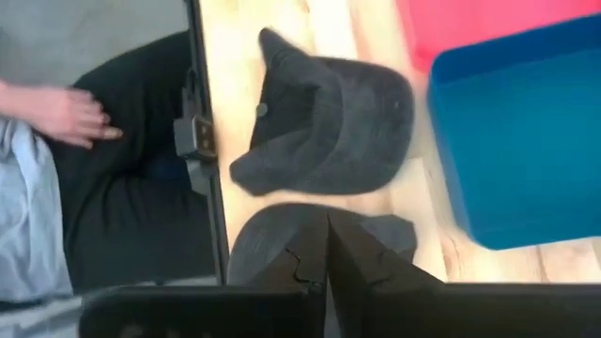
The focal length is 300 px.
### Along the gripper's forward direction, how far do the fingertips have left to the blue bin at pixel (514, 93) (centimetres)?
24.3 centimetres

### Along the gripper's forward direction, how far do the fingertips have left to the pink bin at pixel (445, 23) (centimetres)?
29.7 centimetres

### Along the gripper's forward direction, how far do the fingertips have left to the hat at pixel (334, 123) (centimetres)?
22.8 centimetres

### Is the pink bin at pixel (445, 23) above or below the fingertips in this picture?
above

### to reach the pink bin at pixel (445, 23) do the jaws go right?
yep

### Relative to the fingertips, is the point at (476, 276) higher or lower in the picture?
lower

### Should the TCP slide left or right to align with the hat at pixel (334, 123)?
right

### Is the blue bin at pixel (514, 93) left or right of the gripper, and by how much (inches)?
8.9 inches right

